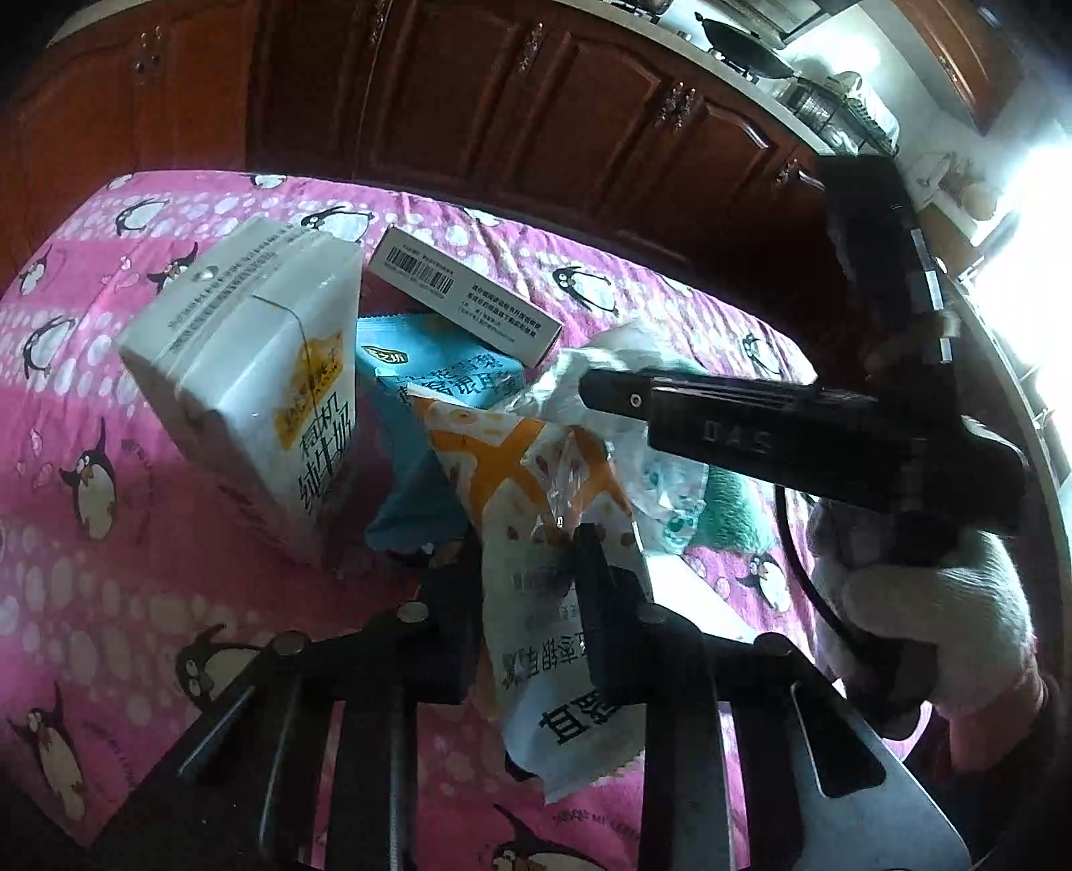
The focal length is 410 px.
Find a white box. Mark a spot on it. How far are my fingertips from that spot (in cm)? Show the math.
Where the fingertips would meet: pixel (530, 547), depth ≈ 13.1 cm
White box: pixel (500, 319), depth ≈ 18.7 cm
Forward = object depth − fingertip depth = 18.7 − 13.1 = 5.6 cm
Right of the fingertips ≈ -1.4 cm
Down from the fingertips ≈ -9.1 cm
Total distance = √(forward² + right² + down²) = √(5.6² + (-1.4)² + (-9.1)²) = 10.8 cm
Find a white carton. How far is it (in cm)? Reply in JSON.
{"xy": [240, 358], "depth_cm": 5.4}
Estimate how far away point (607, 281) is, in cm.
30.5
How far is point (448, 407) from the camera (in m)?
0.128
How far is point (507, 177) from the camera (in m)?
1.020
